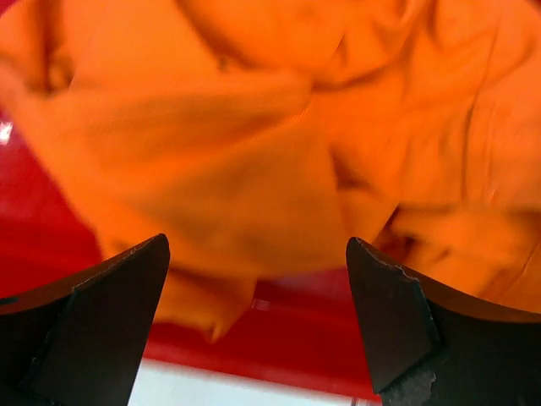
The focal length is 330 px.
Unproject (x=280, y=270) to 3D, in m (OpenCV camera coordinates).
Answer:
(0.007, 0.046, 0.247)

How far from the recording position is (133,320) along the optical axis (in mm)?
113

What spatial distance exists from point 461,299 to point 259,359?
14.4 cm

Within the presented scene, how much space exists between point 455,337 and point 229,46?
0.218m

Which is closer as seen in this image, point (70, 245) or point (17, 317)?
point (17, 317)

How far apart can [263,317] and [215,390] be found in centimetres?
8.9

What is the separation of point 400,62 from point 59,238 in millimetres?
280

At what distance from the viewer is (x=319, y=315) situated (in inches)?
10.16

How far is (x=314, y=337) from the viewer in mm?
230

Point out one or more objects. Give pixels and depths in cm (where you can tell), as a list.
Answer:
- orange trousers (254, 127)
- red tray (320, 338): 23.0 cm

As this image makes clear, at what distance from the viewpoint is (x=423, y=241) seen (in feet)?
0.751

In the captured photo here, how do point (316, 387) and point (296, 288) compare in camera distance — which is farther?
point (296, 288)

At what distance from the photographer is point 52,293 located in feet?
0.268

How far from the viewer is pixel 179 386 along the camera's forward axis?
10.64 inches

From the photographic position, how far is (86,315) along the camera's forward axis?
0.084m

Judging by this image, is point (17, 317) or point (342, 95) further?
point (342, 95)

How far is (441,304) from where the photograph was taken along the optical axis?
0.246ft

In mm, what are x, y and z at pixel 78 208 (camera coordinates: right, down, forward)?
(-125, 0, 213)
